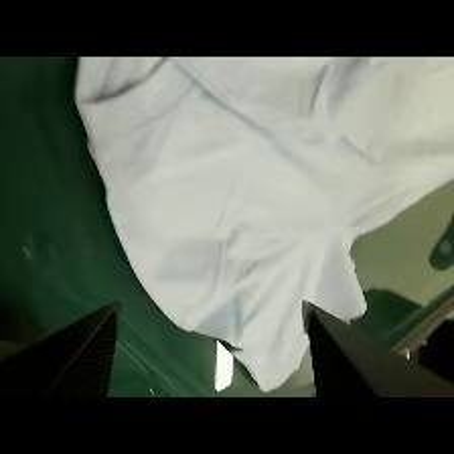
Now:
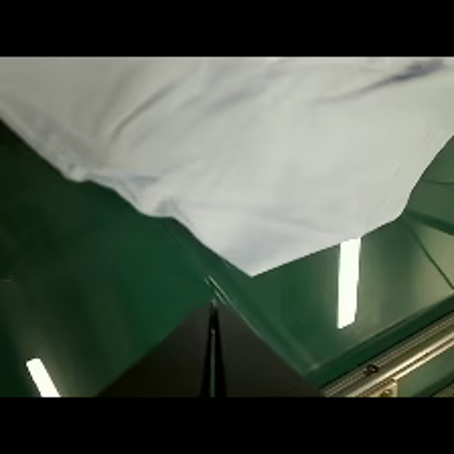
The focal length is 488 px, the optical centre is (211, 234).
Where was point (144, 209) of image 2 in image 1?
[179, 321]
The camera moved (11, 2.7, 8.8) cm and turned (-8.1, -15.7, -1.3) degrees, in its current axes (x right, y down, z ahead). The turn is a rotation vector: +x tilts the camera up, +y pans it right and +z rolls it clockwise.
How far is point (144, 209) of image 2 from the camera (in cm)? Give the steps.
In image 1: (179, 321)
Lens distortion: small
Without the rotation = (179, 321) rotated by (8.1, 15.7, 1.3) degrees = (313, 252)
Disparity in x = 313 − 144 = 169 px
Pixels from centre = 313 − 211 = 102 px
Depth = (focal length × move right − pixels from centre × move ahead) / disparity = (488 × 11 − 102 × 8.8) / 169 = (5368 − 897.6) / 169 = 4470.4 / 169 = 26.5 cm
